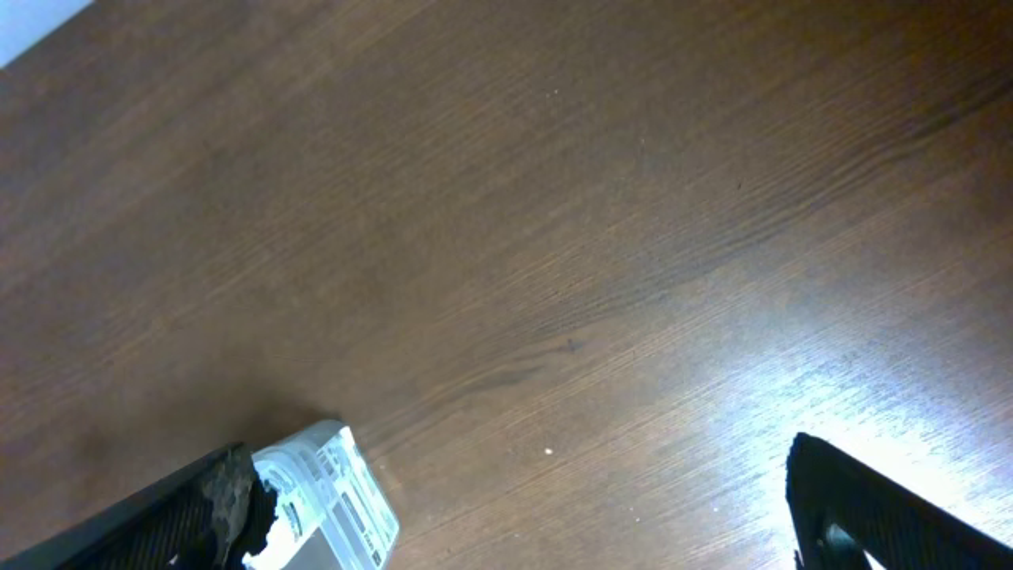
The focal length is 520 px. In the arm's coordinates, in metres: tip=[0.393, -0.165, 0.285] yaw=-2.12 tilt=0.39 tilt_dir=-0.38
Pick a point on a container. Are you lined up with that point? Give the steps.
Container: at (336, 528)
Going straight down, the gripper lands at: (530, 310)
Error right in the picture ≈ -0.118 m
Error up in the picture ≈ -0.129 m
Picture right, in the arm's axes = (cos(yaw), sin(yaw)) = (cos(-2.12), sin(-2.12)) = (-0.522, -0.853)
Picture up, in the arm's axes = (-sin(yaw), cos(yaw)) = (0.853, -0.522)
Move = error right × picture right + error up × picture up = -0.118 × (-0.522, -0.853) + (-0.129) × (0.853, -0.522) = (-0.048, 0.168) m
Target = tip + move = (0.393, -0.165) + (-0.048, 0.168) = (0.345, 0.003) m
Length of the move = √((-0.048)² + 0.168²) = 0.175 m
Lined up (within 0.02 m)? 0.175 ≥ 0.02, so no
